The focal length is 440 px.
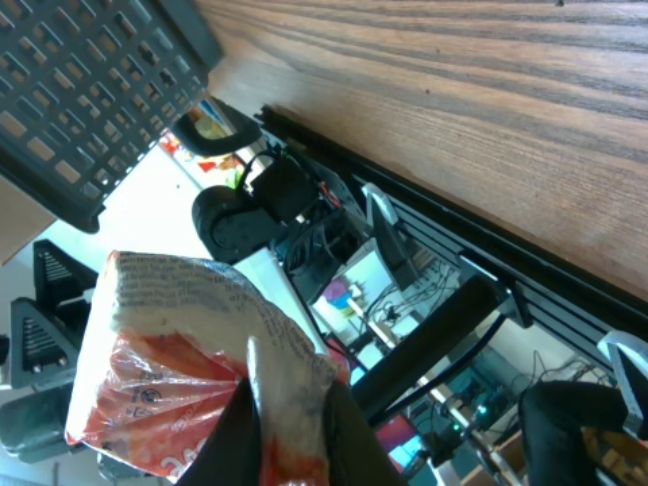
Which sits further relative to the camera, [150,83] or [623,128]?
[150,83]

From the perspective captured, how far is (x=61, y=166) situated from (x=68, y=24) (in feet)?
0.482

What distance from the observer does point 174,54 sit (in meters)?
0.491

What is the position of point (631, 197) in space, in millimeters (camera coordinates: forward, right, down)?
(165, 111, -16)

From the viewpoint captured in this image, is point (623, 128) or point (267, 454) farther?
point (623, 128)

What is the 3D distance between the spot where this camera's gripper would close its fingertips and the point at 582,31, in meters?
0.132

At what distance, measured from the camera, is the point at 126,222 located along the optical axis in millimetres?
2497

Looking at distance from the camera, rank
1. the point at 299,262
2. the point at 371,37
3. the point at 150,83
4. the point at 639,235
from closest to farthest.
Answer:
the point at 639,235
the point at 371,37
the point at 150,83
the point at 299,262

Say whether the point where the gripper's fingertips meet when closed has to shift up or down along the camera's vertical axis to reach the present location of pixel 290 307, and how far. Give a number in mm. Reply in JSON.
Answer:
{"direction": "down", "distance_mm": 35}

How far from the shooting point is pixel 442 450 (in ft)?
4.635

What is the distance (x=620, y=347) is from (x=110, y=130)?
50.1cm

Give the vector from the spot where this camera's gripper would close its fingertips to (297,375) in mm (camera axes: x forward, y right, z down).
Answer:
(-13, 1, -10)

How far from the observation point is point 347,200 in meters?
0.414

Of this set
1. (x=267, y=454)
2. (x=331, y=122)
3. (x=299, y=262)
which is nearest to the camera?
(x=267, y=454)

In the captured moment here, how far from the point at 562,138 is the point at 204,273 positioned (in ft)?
0.489

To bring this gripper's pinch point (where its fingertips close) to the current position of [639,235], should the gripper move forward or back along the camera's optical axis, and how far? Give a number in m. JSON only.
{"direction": "forward", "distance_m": 0.082}

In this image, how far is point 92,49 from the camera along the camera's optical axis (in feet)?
1.452

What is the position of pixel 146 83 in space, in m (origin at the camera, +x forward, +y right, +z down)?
(0.485, -0.203, -0.183)

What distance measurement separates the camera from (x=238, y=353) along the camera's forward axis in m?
0.084

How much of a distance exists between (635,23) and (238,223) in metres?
0.346

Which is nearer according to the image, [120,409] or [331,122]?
[120,409]

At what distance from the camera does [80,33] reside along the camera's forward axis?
431 mm

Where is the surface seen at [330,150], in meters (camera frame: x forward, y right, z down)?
(0.423, 0.005, -0.089)

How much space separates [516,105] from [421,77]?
57 mm

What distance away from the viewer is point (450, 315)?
0.287 m

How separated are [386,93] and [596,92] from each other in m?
0.135

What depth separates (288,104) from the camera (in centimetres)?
46.5
